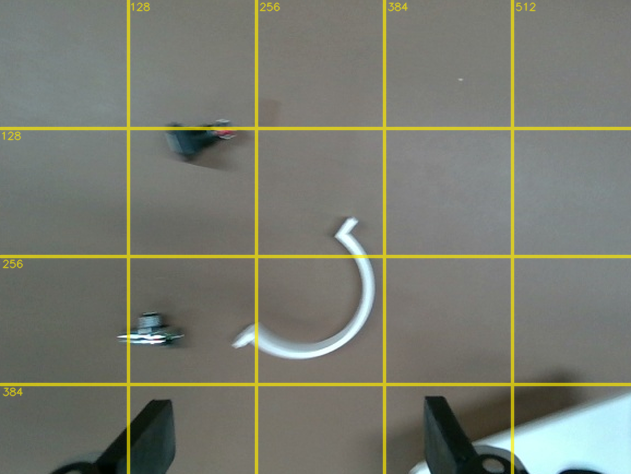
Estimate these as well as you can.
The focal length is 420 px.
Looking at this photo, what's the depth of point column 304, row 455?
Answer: roughly 51.5 centimetres
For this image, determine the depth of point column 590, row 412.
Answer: roughly 41.2 centimetres
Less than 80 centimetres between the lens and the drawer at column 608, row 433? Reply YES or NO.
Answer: YES
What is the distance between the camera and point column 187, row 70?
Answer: roughly 46.7 centimetres
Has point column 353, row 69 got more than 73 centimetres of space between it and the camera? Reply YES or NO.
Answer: NO
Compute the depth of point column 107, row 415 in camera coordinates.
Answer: roughly 51.5 centimetres
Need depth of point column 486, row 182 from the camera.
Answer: roughly 47.3 centimetres
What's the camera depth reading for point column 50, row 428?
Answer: roughly 51.8 centimetres
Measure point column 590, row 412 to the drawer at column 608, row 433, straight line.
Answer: roughly 3.4 centimetres
